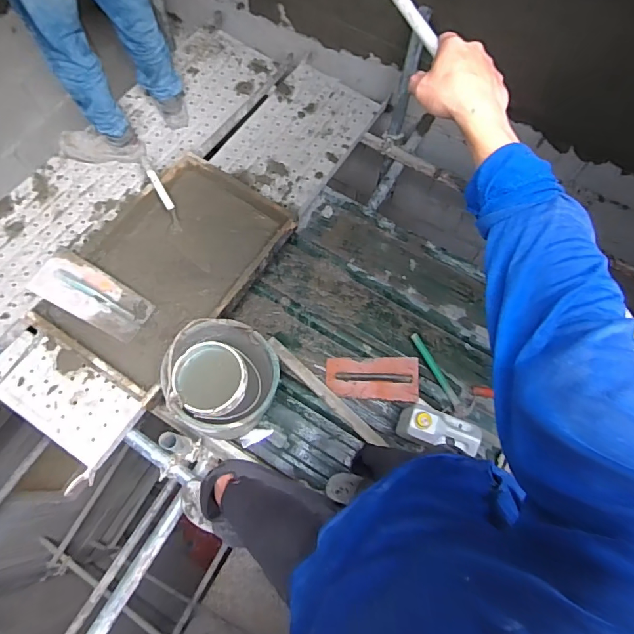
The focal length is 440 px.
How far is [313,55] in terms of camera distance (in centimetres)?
207.1

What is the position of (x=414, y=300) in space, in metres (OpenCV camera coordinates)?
(0.372, -0.064, 1.679)

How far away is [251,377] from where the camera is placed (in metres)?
1.28

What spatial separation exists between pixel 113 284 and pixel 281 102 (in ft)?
3.39

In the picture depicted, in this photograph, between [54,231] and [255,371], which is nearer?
[255,371]

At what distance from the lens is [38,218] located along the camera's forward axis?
156.8 cm

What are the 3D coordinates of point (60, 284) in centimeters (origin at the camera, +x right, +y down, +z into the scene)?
(-78.4, -9.9, 134.4)

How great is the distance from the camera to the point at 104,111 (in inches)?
57.69

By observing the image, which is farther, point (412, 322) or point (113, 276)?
point (412, 322)

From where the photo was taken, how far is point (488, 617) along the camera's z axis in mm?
250

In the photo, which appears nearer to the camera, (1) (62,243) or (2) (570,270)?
(2) (570,270)

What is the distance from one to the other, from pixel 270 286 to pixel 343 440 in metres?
0.62

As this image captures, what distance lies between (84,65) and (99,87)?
7.8 cm

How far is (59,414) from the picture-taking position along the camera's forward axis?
53.75 inches

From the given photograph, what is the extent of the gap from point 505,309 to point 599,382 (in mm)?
113

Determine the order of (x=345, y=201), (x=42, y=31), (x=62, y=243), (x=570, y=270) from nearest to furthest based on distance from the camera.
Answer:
(x=570, y=270)
(x=42, y=31)
(x=62, y=243)
(x=345, y=201)

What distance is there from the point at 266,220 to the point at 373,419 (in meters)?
0.80

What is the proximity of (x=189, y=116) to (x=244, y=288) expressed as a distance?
0.82 metres

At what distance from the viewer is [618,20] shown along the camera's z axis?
1.39 meters

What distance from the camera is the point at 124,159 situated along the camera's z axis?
63.37 inches

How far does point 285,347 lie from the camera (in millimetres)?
1583

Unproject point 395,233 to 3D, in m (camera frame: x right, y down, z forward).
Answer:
(0.308, -0.326, 1.727)

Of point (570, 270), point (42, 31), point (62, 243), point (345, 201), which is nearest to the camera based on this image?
point (570, 270)
